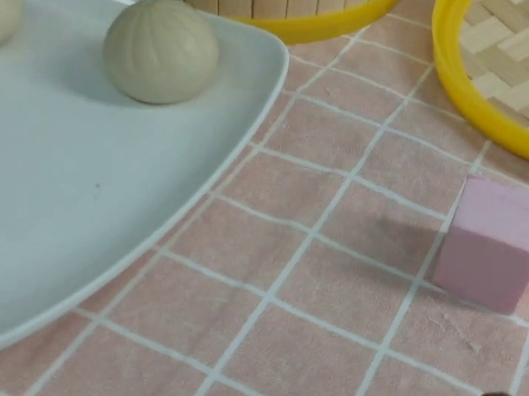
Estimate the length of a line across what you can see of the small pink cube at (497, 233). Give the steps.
Actual size ≈ 4.8 cm
Opposite edges: (472, 302), (515, 187)
Size in pixels = √((515 − 472)² + (302 − 187)²) = 123 px
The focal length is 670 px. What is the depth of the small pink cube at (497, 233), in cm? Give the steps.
Depth = focal length × actual size ÷ size in pixels = 670 × 4.8 ÷ 123 = 26.1 cm
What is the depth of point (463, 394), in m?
0.239
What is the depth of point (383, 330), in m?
0.255
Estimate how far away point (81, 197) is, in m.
0.279
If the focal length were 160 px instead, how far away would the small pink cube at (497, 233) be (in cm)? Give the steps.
Depth = focal length × actual size ÷ size in pixels = 160 × 4.8 ÷ 123 = 6.2 cm
